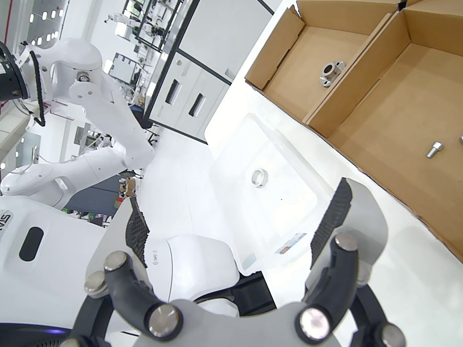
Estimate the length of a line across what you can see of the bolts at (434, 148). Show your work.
Physical size ≈ 2.4 cm
Endpoints: (426, 157), (441, 142)
Size in the image = √((441 - 426)² + (157 - 142)²) = 21 px
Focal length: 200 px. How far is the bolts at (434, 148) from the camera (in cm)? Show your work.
Distance from the camera = focal length · physical size / size in the image = 200 · 2.4 / 21 = 22.9 cm
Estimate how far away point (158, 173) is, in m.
4.32
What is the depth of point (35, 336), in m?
0.29
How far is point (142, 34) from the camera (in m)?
2.58
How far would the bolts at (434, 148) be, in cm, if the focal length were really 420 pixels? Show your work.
Distance from the camera = focal length · physical size / size in the image = 420 · 2.4 / 21 = 48.0 cm
